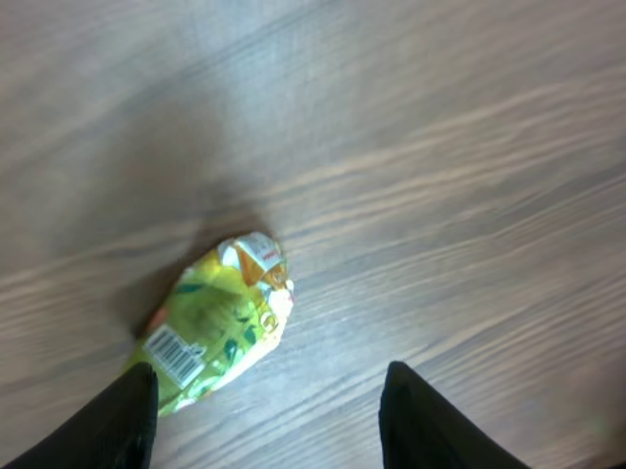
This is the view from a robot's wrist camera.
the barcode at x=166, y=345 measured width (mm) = 21
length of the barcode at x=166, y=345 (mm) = 38
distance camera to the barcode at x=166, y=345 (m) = 0.263
